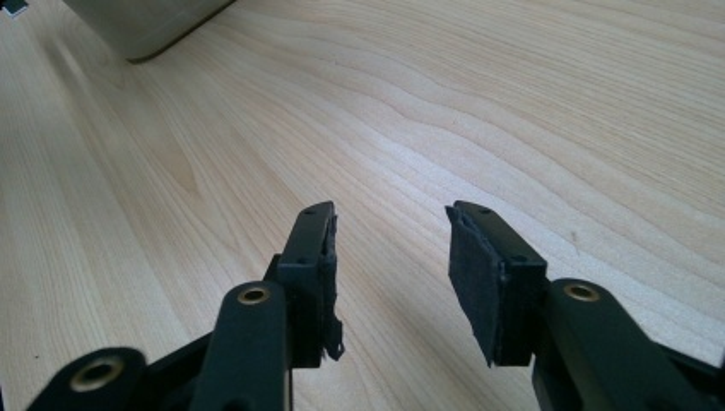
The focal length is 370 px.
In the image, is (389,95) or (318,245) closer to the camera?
(318,245)

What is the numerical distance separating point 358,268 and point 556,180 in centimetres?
9.1

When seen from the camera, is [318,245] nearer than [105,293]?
Yes

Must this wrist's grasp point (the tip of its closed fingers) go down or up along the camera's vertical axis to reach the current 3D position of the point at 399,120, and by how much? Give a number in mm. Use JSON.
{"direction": "up", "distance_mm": 52}

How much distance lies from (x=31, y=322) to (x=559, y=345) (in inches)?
9.18

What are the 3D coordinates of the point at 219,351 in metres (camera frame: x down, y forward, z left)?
(0.022, 0.057, 0.022)

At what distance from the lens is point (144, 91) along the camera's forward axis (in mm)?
265

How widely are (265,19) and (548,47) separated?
7.65 inches

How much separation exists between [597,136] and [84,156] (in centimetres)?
29.6

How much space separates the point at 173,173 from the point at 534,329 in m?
0.20

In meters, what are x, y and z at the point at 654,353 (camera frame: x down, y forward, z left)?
(0.022, 0.054, -0.043)

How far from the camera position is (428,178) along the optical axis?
0.17 metres

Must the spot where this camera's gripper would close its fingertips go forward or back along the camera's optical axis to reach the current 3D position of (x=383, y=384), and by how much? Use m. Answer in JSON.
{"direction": "forward", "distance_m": 0.018}

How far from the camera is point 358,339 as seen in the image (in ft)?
0.46

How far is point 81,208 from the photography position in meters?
0.22

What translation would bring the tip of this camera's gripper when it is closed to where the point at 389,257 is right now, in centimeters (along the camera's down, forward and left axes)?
(1.3, 4.2, -0.3)

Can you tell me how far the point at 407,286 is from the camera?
146 mm

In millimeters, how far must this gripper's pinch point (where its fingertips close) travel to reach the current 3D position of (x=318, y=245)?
37

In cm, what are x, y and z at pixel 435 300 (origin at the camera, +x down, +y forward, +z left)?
(3.6, 14.1, -2.8)

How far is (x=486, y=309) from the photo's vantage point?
3.09 inches

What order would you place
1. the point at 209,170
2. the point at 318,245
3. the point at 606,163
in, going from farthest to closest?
the point at 209,170 > the point at 606,163 > the point at 318,245

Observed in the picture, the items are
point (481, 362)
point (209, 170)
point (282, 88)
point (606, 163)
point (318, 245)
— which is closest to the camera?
point (318, 245)

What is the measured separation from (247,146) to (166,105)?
85mm

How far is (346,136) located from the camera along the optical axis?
0.20 metres

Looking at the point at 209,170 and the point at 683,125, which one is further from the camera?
the point at 209,170

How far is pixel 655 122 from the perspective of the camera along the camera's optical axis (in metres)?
0.16

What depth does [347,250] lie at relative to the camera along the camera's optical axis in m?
0.16
